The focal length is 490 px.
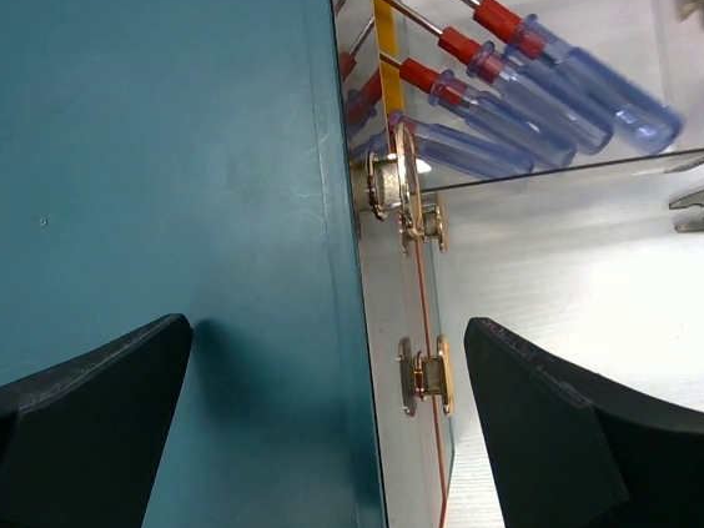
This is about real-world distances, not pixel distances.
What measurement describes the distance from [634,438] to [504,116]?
22.7cm

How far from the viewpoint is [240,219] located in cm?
15.1

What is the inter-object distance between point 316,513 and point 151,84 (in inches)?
5.73

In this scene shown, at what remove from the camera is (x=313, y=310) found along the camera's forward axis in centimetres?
14.3

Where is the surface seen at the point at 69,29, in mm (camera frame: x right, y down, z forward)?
(-100, -83, 171)

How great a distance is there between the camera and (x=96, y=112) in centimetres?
16.7

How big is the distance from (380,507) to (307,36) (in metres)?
0.138

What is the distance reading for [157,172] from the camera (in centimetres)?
15.9

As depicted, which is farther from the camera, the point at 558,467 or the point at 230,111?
the point at 230,111

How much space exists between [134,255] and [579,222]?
0.292 metres

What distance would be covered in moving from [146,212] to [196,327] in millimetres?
42

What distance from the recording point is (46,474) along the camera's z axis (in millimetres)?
78

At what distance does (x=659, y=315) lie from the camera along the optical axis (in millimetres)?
324

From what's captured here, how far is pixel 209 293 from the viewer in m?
0.153

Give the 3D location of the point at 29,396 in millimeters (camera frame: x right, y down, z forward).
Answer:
(-55, 23, 82)

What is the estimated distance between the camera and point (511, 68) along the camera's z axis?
0.841 feet

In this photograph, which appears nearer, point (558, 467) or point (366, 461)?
point (558, 467)

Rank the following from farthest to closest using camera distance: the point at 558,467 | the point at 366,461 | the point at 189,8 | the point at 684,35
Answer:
the point at 684,35, the point at 189,8, the point at 366,461, the point at 558,467

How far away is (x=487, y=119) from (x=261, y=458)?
0.209m

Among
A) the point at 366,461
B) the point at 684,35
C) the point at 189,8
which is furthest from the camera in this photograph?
the point at 684,35

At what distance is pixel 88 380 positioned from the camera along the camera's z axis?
9.1 centimetres

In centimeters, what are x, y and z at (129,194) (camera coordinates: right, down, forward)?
(-7.5, -2.3, 16.2)
